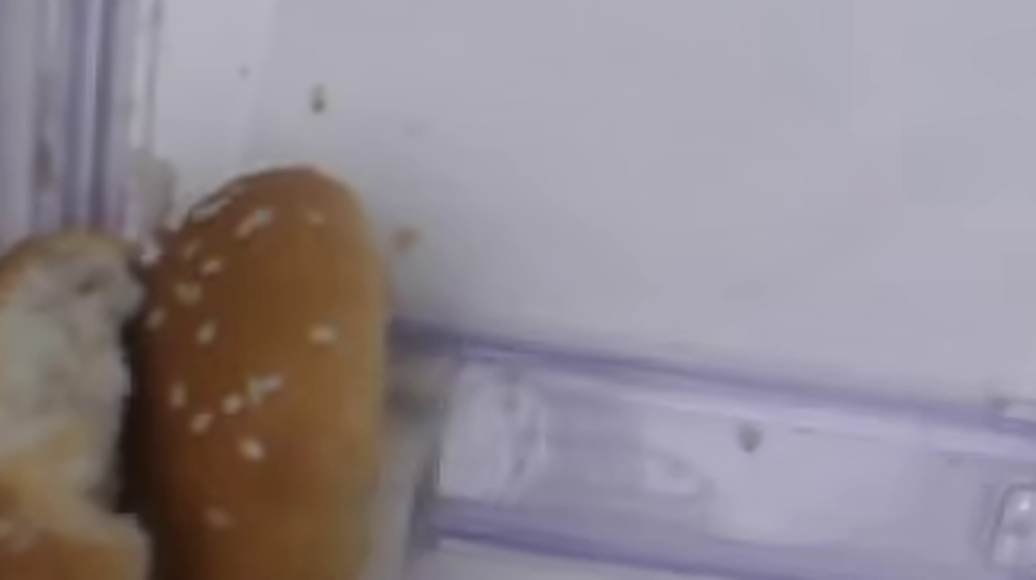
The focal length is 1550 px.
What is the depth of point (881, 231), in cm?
22.2
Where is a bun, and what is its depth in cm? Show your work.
Location: (262, 329)
Edges: (137, 508), (366, 519)
Apparent size = sqrt((366 - 137)**2 + (519 - 508)**2) = 229 px
Real size ~ 2.4 cm
Distance from the camera = focal length * real size / apparent size = 1550 * 2.4 / 229 = 16.2 cm
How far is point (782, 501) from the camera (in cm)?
23.8
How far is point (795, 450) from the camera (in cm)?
23.5
